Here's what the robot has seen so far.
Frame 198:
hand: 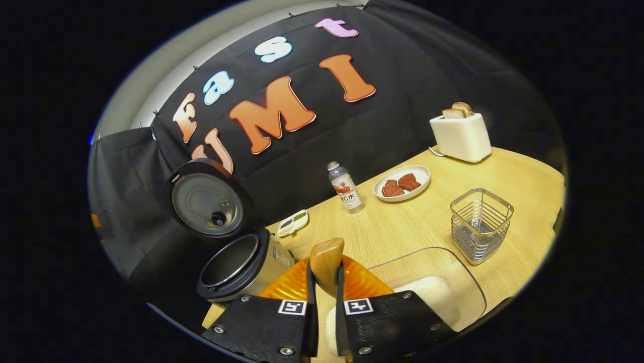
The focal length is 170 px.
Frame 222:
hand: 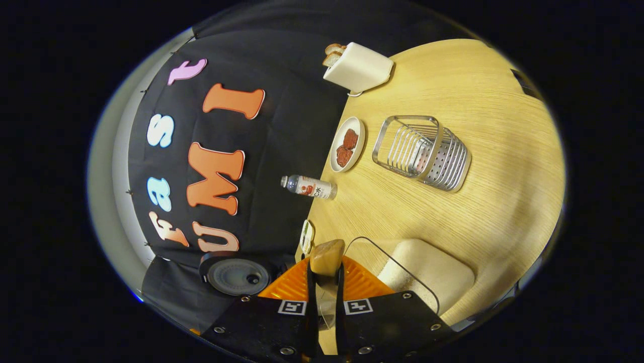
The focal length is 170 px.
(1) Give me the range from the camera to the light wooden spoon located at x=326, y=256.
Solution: Approximately 4.0 inches.
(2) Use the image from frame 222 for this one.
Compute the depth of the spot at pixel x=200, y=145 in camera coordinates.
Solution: Around 21.8 inches.
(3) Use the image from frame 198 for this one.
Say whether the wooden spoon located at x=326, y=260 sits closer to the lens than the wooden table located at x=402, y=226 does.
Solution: Yes.
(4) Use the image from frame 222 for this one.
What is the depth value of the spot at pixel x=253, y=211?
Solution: It's roughly 29.9 inches from the lens.
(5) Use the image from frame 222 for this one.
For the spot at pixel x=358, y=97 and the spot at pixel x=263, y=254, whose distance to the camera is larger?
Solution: Farther: the spot at pixel x=263, y=254
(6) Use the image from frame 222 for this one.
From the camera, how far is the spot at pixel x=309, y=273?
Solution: 3.9 inches or so.
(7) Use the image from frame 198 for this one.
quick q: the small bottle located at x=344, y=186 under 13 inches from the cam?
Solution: No.
